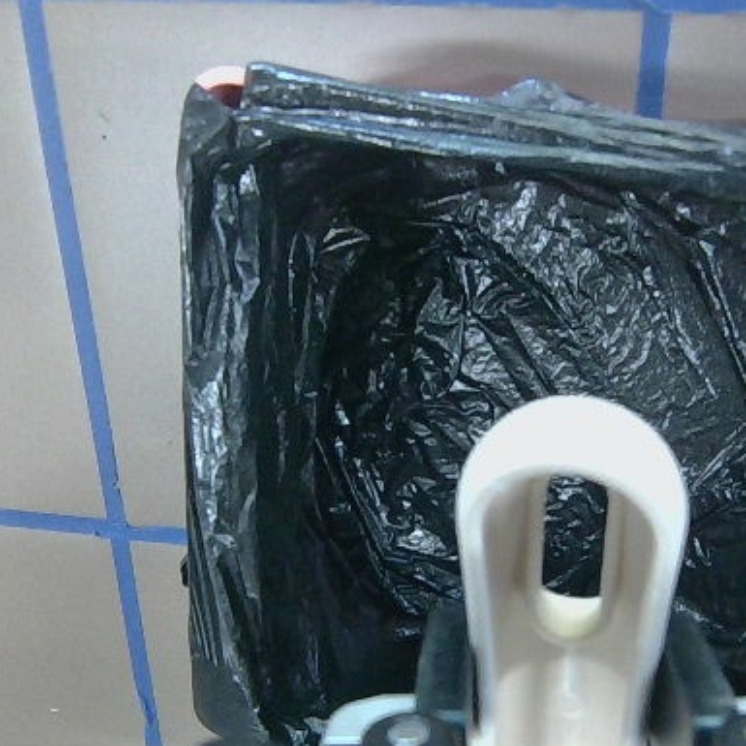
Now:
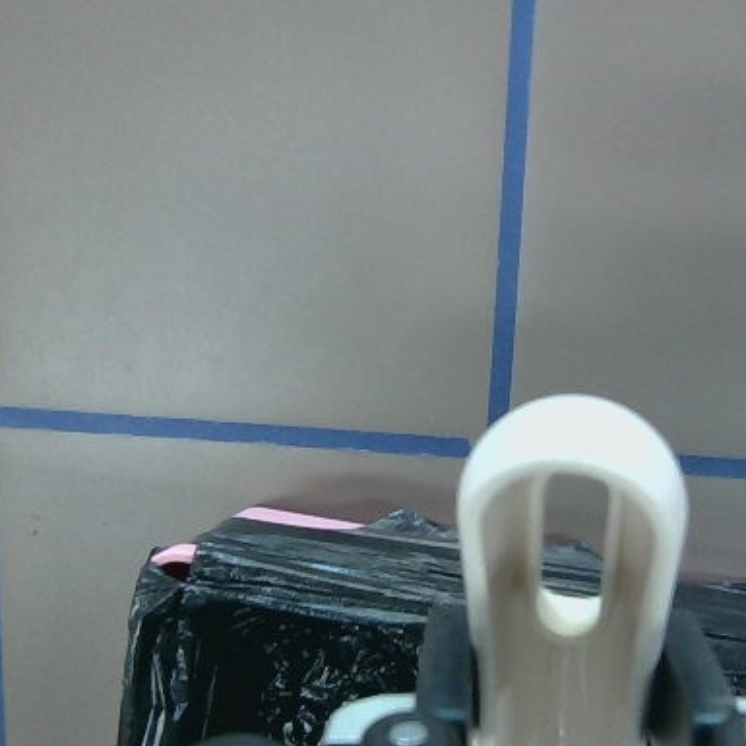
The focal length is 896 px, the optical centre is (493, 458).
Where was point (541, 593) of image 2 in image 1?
moved
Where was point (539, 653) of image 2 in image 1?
moved
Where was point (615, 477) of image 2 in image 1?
moved
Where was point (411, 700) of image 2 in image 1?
on the gripper
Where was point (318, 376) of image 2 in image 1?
out of view
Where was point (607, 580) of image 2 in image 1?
moved
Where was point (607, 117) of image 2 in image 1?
out of view
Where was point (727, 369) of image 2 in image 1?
out of view
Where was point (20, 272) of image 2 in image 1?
out of view
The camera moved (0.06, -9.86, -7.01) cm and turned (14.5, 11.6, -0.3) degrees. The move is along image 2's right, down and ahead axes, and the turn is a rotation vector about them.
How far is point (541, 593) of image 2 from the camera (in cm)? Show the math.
Match in image 1: it moved, so can't triangulate
Depth: about 15.9 cm
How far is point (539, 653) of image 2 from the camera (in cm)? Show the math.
Match in image 1: it moved, so can't triangulate
Depth: about 16.0 cm
